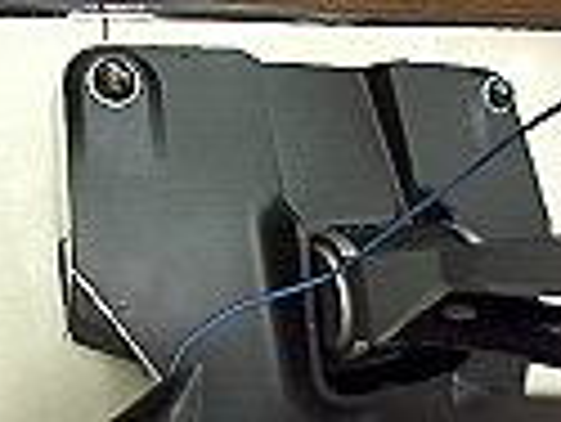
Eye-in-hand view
- Tell which is farther away: the spot at pixel (141, 298) or the spot at pixel (424, 312). Answer in JSON.
- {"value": "spot at pixel (141, 298)"}
- Estimate how far from the lens the spot at pixel (69, 74) is. Use mm. Answer in JSON.
- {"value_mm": 411}
- depth of the spot at pixel (424, 213)
Use mm. Answer in JSON.
- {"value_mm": 544}
- From the camera's point of view, is the spot at pixel (105, 329) or the spot at pixel (374, 101) farther away? Answer in JSON.
- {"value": "spot at pixel (374, 101)"}
- Estimate how far the spot at pixel (105, 329) lies from the spot at pixel (424, 312) in the physical scene. Use mm. Answer in JSON.
- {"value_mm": 290}
- The spot at pixel (141, 298) from the spot at pixel (374, 101), distance (mm)? Answer in JSON.
- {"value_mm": 415}
- What's the camera depth reading for the spot at pixel (293, 186) (mm)? Answer in JSON.
- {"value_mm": 502}
